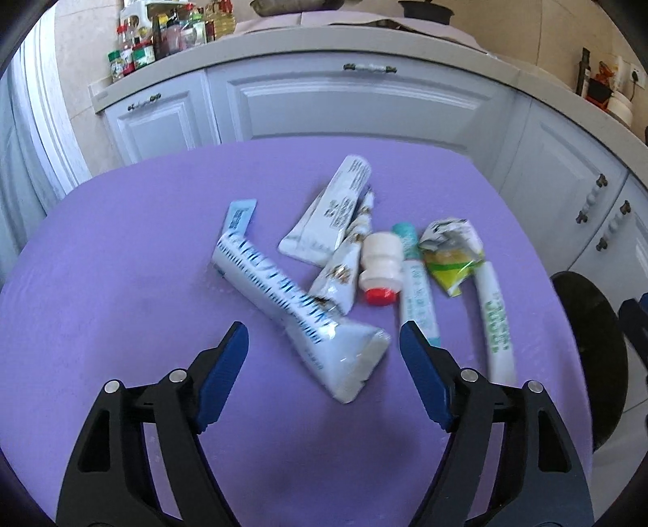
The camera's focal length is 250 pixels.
Say which is more distant from the camera: the spot at 339,407 or the plain white tube at 332,219.
=> the plain white tube at 332,219
How far does the camera sit from the teal tube at 417,292?
=> around 13.9 centimetres
Depth-wise, which is further back, the red cap at 380,296 or the spot at 229,402?
=> the red cap at 380,296
Report the depth value at the purple table at 122,284.
=> around 15.4 centimetres
The crumpled yellow-green wrapper at 454,256 or the green-lettered tube at 494,320, which one's closer?
=> the green-lettered tube
Which one is more distant from the lens: the spot at 249,270 or the spot at 313,289?
=> the spot at 313,289
Estimate how far from the lens the spot at 399,227 is.
=> around 16.7 centimetres
